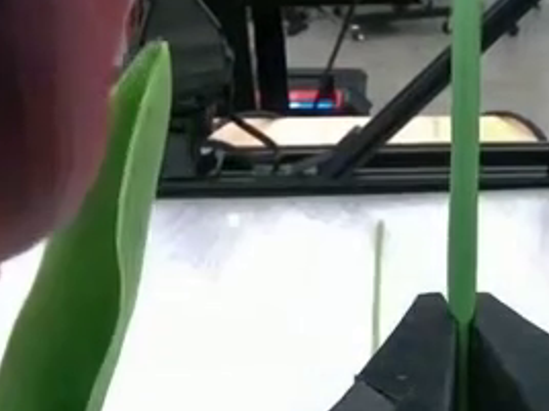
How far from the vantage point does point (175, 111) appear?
2.029 ft

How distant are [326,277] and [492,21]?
0.254 meters

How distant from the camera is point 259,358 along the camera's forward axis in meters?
0.453

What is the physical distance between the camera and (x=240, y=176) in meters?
0.639

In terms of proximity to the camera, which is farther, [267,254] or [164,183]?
[164,183]

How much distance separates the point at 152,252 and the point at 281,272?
11.3 centimetres

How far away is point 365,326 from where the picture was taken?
469mm

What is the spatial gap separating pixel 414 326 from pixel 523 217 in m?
0.514

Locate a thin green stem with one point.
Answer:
(459, 262)

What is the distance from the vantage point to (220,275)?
1.763ft

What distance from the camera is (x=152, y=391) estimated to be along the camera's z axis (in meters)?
0.439

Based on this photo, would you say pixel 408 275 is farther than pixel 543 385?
Yes

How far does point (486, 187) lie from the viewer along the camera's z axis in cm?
60.8

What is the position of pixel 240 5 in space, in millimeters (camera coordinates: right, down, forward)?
(-56, -366, 1244)

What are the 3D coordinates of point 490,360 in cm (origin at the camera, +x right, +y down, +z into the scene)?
(2.6, 1.9, 7.7)

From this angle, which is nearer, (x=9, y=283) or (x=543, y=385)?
(x=543, y=385)

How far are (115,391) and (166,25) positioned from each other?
0.289m

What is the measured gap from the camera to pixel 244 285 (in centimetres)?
52.4
